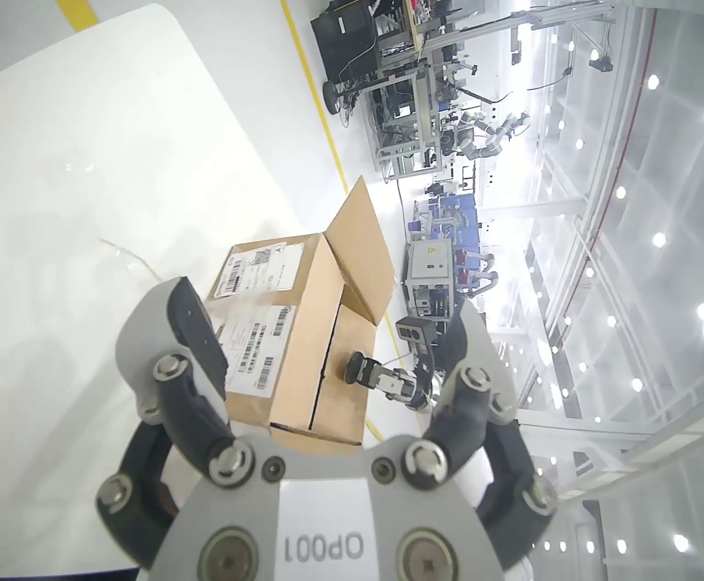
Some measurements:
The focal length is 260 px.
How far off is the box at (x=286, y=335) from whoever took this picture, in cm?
Close to 28.1 cm.
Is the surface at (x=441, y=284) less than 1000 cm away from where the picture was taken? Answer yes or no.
Yes
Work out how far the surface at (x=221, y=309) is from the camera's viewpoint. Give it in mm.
Maybe 341 mm.
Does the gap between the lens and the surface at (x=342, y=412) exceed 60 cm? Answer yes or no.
No
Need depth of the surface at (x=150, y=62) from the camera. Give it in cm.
Somewhere near 30.2 cm.
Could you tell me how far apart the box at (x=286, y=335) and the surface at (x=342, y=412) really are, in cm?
approx 24.5 cm
